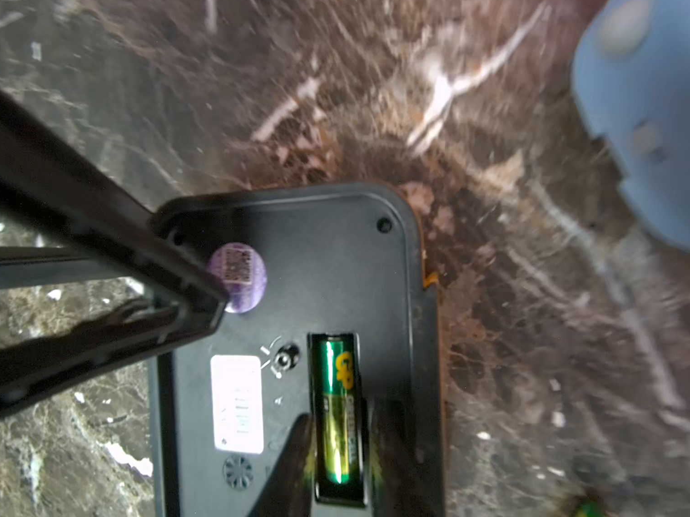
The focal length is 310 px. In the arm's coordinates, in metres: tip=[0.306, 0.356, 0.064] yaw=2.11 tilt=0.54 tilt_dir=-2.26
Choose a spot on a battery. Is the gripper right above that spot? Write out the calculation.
Battery: pixel (337, 411)
Where the gripper would land: (344, 416)
Gap right in the picture ≈ -0.003 m
Gap up in the picture ≈ 0.002 m
Picture right, in the arm's axes = (cos(yaw), sin(yaw)) = (cos(2.11), sin(2.11)) = (-0.513, 0.858)
Picture up, in the arm's axes = (-sin(yaw), cos(yaw)) = (-0.858, -0.513)
Move = gap right × picture right + gap up × picture up = -0.003 × (-0.513, 0.858) + 0.002 × (-0.858, -0.513) = (0.000, -0.004) m
Goal = tip + move = (0.306, 0.356) + (0.000, -0.004) = (0.306, 0.352) m
Distance to move = √(0.000² + (-0.004)²) = 0.004 m
Lined up (within 0.02 m)? 0.004 < 0.02, so yes
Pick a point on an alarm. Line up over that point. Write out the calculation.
Alarm: pixel (332, 263)
Where the gripper would land: (344, 416)
Gap right in the picture ≈ -0.004 m
Gap up in the picture ≈ 0.046 m
Picture right, in the arm's axes = (cos(yaw), sin(yaw)) = (cos(2.11), sin(2.11)) = (-0.513, 0.858)
Picture up, in the arm's axes = (-sin(yaw), cos(yaw)) = (-0.858, -0.513)
Move = gap right × picture right + gap up × picture up = -0.004 × (-0.513, 0.858) + 0.046 × (-0.858, -0.513) = (-0.037, -0.027) m
Goal = tip + move = (0.306, 0.356) + (-0.037, -0.027) = (0.269, 0.329) m
Distance to move = √((-0.037)² + (-0.027)²) = 0.046 m
Lined up before moving (within 0.02 m)? 0.046 ≥ 0.02, so no
